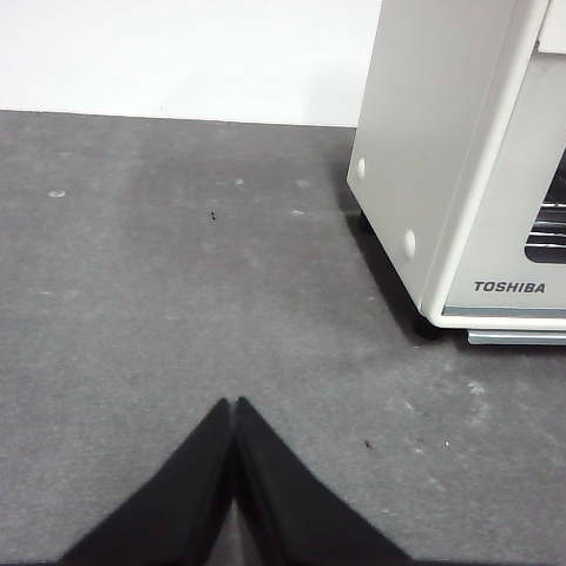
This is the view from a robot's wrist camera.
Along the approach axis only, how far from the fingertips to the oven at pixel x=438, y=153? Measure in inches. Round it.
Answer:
8 inches
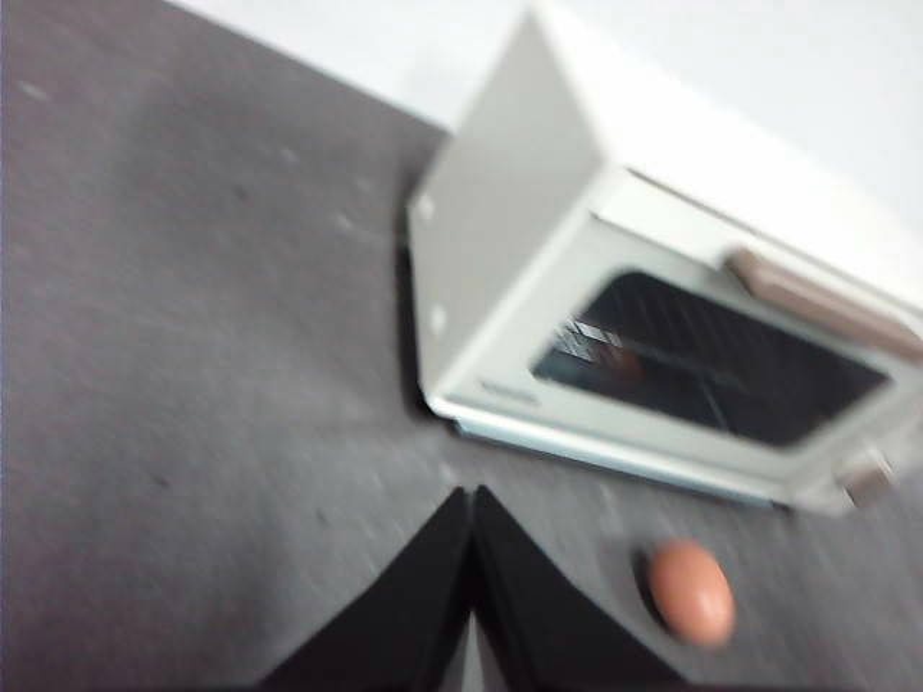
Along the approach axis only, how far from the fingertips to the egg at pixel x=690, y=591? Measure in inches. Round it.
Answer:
8 inches
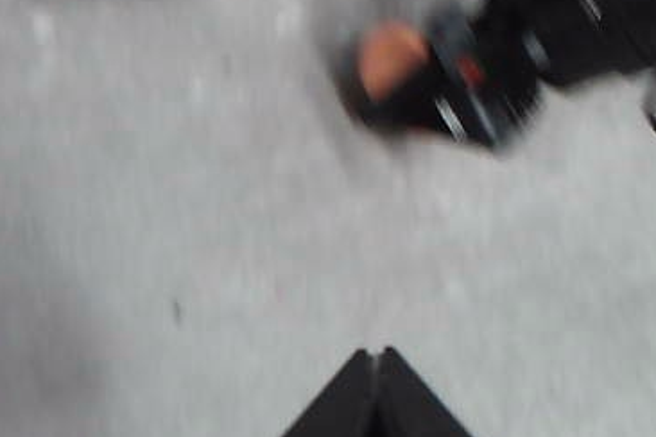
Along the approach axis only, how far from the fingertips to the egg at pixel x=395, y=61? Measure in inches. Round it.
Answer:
11 inches
